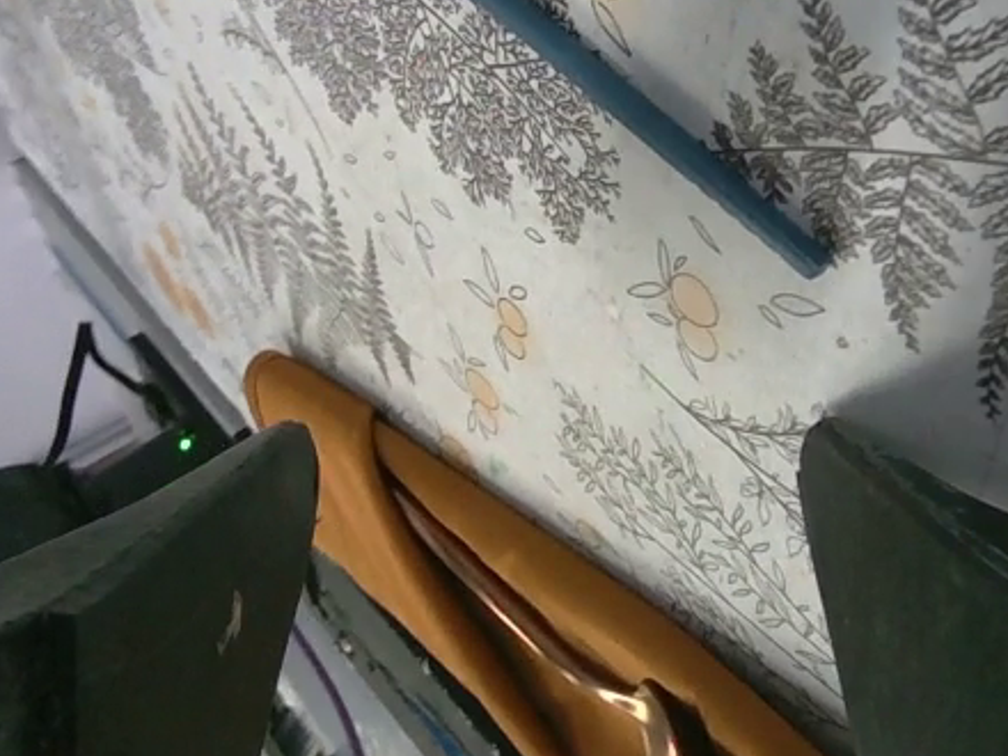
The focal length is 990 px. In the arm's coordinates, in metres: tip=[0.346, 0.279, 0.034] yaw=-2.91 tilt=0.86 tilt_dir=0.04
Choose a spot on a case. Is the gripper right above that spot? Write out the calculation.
Case: pixel (500, 553)
Going straight down, the gripper lands at: (697, 340)
Gap right in the image: about -0.048 m
Gap up in the image: about -0.102 m
Image right, in the arm's axes = (cos(yaw), sin(yaw)) = (cos(-2.91), sin(-2.91)) = (-0.973, -0.230)
Image up, in the arm's axes = (-sin(yaw), cos(yaw)) = (0.230, -0.973)
Move = gap right * image right + gap up * image up = -0.048 * (-0.973, -0.230) + (-0.102) * (0.230, -0.973) = (0.023, 0.110) m
Goal = tip + move = (0.346, 0.279) + (0.023, 0.110) = (0.369, 0.389) m
Distance to move = sqrt(0.023^2 + 0.110^2) = 0.112 m
Lined up (within 0.02 m)? 0.112 >= 0.02, so no
